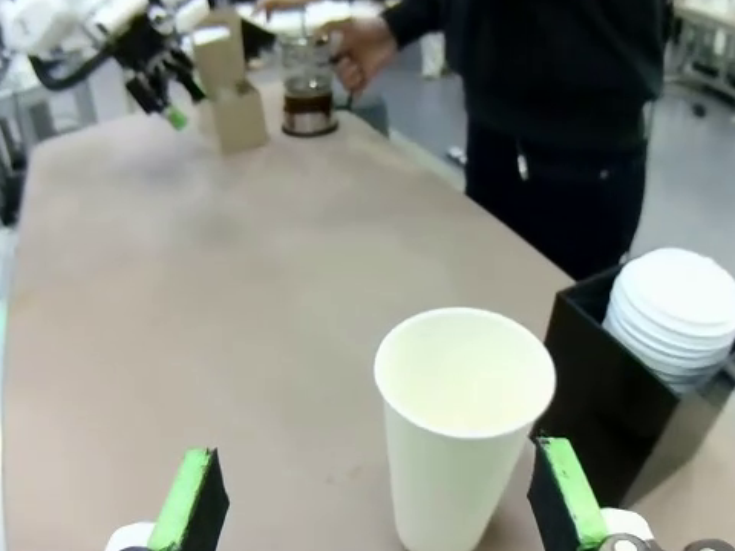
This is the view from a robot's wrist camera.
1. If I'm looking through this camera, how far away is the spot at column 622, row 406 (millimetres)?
I'd estimate 315 millimetres.
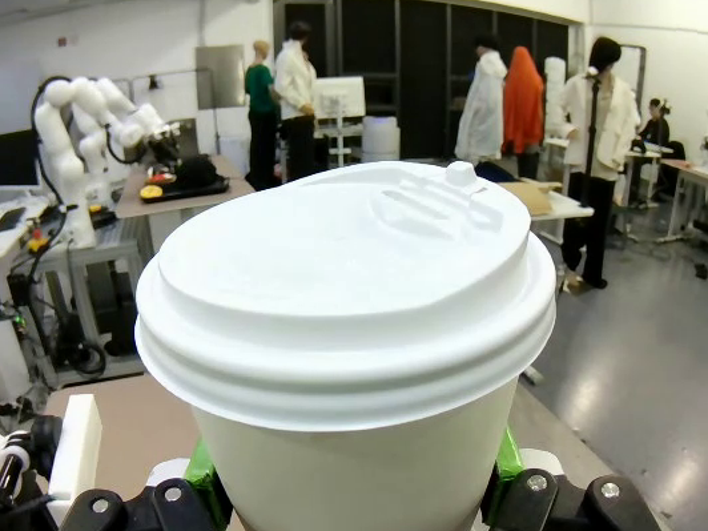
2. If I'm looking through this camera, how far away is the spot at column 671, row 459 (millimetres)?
I'd estimate 1670 millimetres.
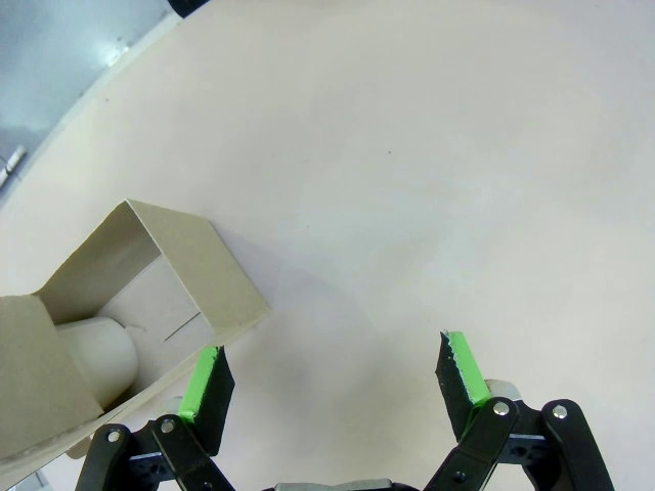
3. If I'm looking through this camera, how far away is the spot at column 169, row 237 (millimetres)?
I'd estimate 179 millimetres.
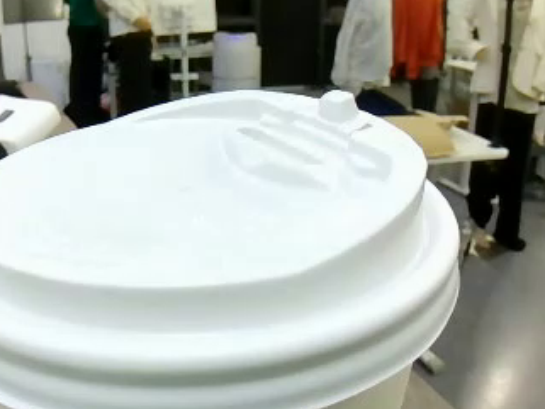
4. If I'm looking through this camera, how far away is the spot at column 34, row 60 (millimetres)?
I'd estimate 5717 millimetres.
